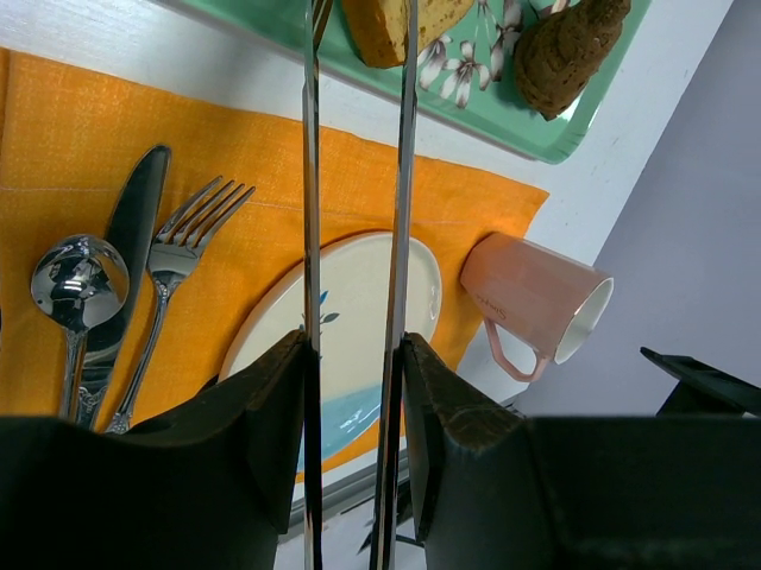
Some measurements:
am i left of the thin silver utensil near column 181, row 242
No.
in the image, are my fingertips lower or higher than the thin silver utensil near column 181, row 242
Lower.
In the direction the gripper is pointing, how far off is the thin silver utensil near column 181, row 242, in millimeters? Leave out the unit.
73
